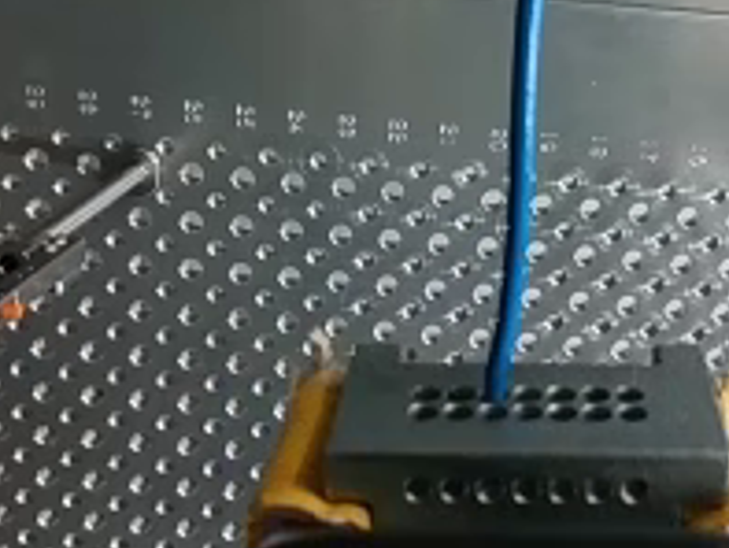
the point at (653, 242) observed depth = 17.4 in.
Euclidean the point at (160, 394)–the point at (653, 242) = 8.5 in.
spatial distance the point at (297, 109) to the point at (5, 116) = 4.5 in.
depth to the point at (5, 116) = 18.0 in.
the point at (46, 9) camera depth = 17.4 in.
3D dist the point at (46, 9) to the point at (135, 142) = 2.3 in.
